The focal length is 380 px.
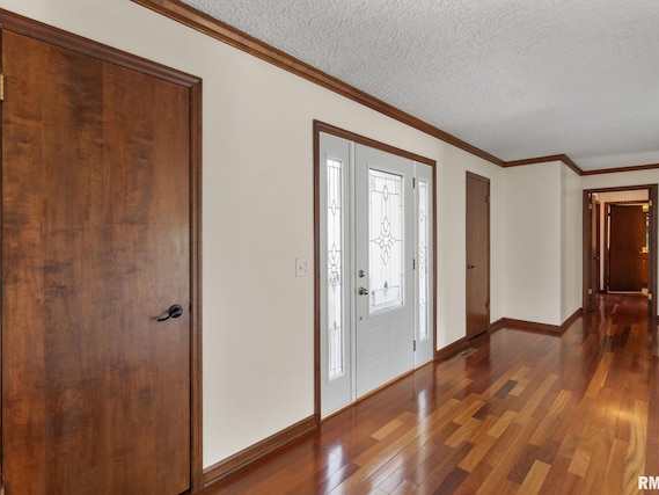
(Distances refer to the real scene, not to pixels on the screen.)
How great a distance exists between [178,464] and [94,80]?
73.3 inches

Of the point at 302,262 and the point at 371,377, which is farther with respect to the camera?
the point at 371,377

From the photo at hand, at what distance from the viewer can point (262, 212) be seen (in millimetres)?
2290

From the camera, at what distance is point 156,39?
182 cm

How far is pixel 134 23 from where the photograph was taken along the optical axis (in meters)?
1.73

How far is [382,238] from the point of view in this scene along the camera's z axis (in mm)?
3325

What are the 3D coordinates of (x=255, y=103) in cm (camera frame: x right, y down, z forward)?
(-44, -86, 226)

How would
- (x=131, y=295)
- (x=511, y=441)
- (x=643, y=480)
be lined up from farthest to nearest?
1. (x=511, y=441)
2. (x=643, y=480)
3. (x=131, y=295)

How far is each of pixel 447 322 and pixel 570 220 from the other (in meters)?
3.10

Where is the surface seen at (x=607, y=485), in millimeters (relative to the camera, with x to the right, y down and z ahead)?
(1469, 1256, 2031)

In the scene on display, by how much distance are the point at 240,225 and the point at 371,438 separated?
64.4 inches

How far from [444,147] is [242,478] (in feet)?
11.9

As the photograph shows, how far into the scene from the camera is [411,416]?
2.83 m

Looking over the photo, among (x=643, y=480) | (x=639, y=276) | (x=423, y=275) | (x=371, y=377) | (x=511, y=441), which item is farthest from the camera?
(x=639, y=276)

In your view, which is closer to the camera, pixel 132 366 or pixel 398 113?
pixel 132 366

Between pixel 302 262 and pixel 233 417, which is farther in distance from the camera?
pixel 302 262

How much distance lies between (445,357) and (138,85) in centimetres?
381

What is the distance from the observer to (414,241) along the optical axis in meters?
3.72

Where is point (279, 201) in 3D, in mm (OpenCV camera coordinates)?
(-317, -294, 2401)

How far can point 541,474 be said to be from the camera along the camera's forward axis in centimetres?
213

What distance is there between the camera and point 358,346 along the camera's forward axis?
3049 mm

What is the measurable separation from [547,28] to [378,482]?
2643 mm

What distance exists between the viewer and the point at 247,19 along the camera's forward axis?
6.58ft
